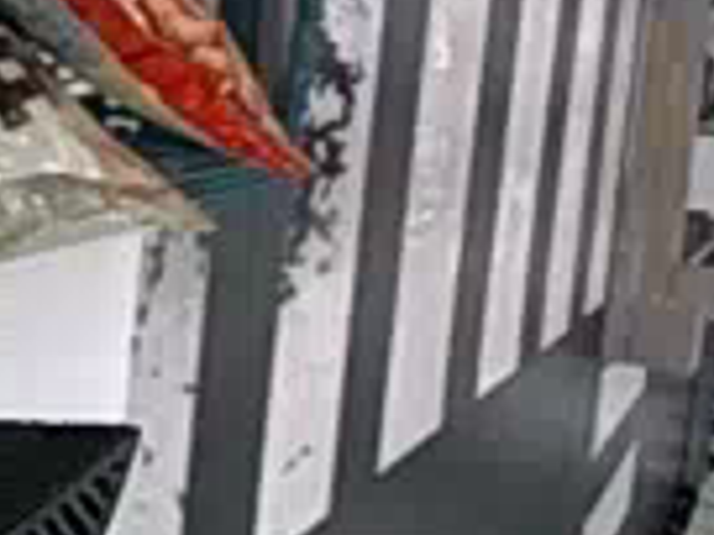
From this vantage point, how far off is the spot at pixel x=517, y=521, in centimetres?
roughly 520.6 cm
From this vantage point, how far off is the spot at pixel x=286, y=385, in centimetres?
roughly 274.8 cm
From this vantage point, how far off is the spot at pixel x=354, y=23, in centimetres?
roughly 273.5 cm
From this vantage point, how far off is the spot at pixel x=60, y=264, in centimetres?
roughly 63.8 cm
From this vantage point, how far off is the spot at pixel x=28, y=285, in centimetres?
roughly 61.8 cm
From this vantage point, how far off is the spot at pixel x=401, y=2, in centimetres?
roughly 298.8 cm
